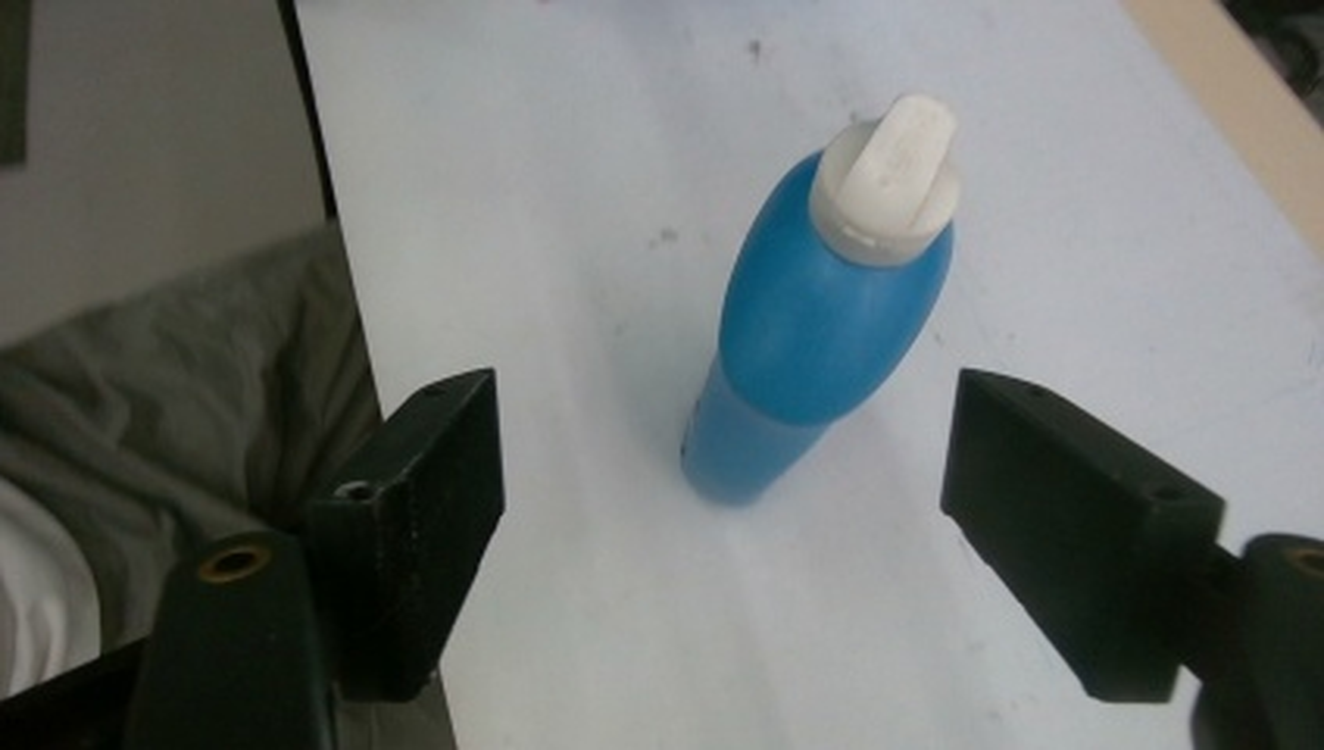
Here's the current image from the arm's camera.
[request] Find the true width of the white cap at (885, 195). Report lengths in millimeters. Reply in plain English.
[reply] A grasp on the white cap at (885, 195) requires a jaw opening of about 30 mm.
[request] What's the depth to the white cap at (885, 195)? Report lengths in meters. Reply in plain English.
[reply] The white cap at (885, 195) has a depth from the camera of 0.15 m.
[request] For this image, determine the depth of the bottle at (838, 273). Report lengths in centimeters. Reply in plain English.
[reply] From the lens, the bottle at (838, 273) is about 16 cm away.
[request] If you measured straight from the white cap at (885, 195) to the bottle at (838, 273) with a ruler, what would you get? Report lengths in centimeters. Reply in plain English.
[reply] From the white cap at (885, 195) to the bottle at (838, 273) it is 2 cm.
